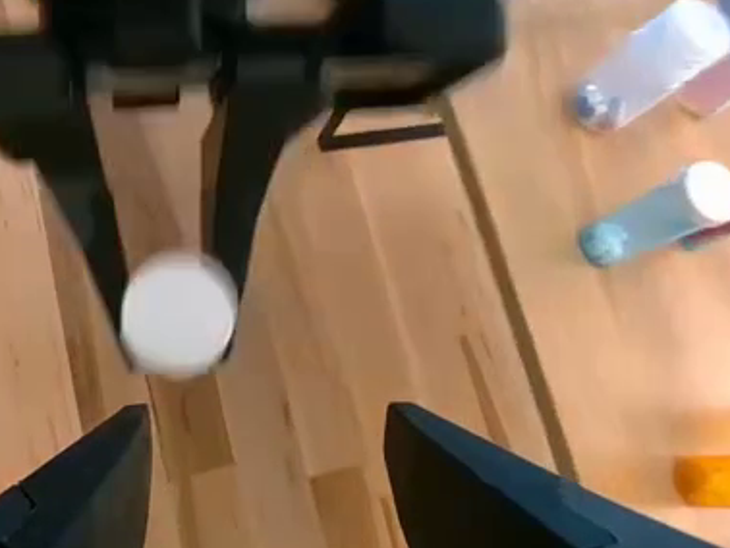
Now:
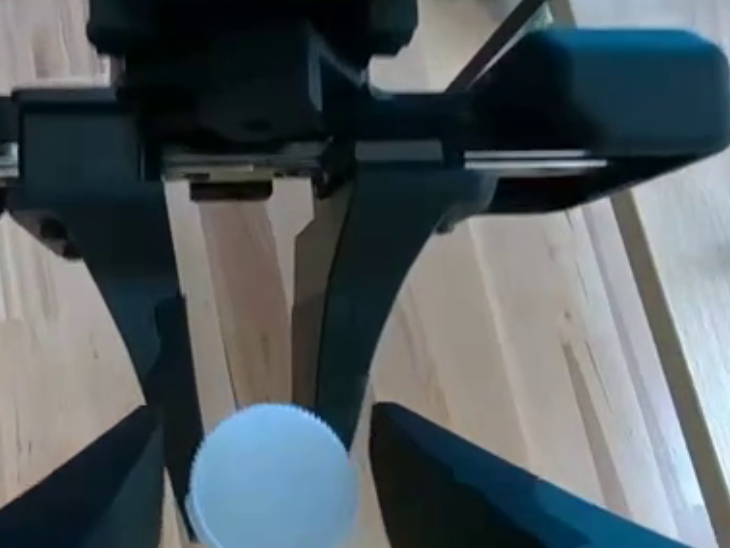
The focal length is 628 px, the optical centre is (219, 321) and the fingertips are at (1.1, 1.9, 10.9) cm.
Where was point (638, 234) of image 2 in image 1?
[489, 225]
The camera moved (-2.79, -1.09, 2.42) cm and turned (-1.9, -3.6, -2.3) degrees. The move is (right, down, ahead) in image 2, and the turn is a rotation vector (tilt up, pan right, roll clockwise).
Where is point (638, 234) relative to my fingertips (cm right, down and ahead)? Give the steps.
Match in image 1: (489, 225)
Lens distortion: small
Corrected for the turn = (489, 225) rotated by (1.9, 3.6, 2.3) degrees = (543, 212)
Disparity in x = 543 - 638 = -95 px
Pixels from centre = 543 - 219 = 324 px
Depth = (focal length * move right - pixels from centre * move ahead) / disparity = (628 * (-2.79) - 324 * 2.42) / (-95) = (-1752.12 - 784.08) / (-95) = -2536.2 / (-95) = 26.7 cm
Right of the camera ~ 18.1 cm
Down from the camera ~ -3.7 cm
From the fingertips = (right, down, depth) - fingertips = (18.1, -3.7, 26.7) - (1.1, 1.9, 10.9) = (17.0, -5.6, 15.8) cm
Between the fingers? no
